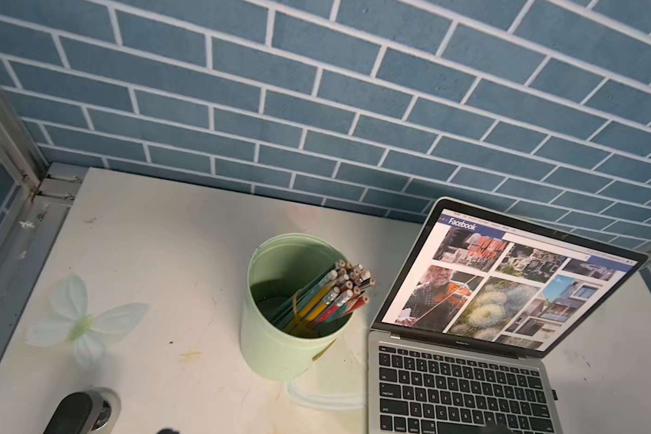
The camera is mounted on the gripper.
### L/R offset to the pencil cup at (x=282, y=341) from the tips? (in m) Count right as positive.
-0.044

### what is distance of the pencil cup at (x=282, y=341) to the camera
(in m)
0.276

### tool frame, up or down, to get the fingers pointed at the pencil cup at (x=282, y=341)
down

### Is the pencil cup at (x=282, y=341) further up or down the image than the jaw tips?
up

